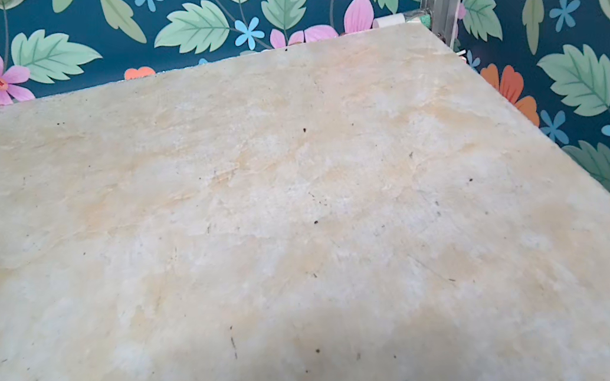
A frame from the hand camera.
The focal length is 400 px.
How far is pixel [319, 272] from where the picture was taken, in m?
It's roughly 0.228m from the lens.
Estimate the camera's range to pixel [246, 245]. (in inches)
9.7in from the camera.
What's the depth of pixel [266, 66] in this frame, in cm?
About 42.1cm from the camera.
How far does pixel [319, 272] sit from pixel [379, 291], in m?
Approximately 0.035m.
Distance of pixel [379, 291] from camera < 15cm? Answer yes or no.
No
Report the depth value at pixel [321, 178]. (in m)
Looks like 0.283m.
